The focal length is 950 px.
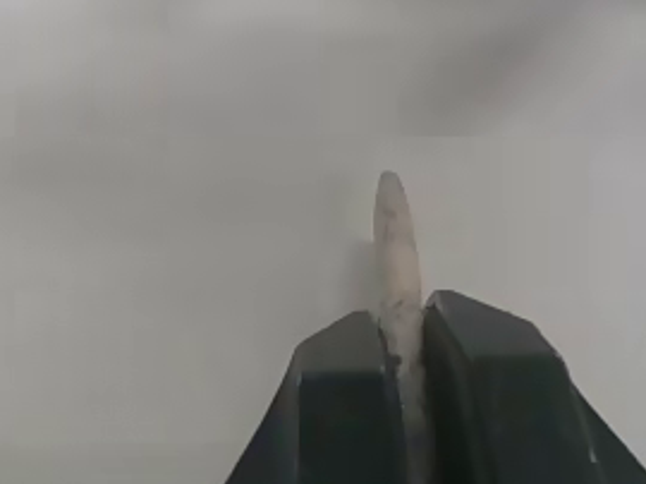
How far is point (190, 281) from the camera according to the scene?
0.418 ft

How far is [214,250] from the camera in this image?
13.1cm

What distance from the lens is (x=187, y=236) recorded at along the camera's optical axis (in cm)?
13.2

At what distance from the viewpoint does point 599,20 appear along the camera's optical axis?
168mm

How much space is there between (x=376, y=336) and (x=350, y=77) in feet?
0.252

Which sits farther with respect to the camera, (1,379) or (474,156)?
(474,156)

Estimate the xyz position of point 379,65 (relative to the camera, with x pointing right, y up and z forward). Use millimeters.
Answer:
(9, 29, 157)

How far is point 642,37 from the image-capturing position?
16.5 cm

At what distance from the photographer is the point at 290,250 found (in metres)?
0.131

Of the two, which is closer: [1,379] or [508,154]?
[1,379]

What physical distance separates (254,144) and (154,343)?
38 millimetres

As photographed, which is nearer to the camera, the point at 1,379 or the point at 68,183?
the point at 1,379

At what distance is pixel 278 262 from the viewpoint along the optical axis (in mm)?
130

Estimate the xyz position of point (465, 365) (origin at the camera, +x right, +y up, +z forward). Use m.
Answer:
(0.012, -0.010, 0.080)

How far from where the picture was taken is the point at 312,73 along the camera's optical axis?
156 mm

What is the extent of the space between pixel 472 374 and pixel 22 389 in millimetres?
63
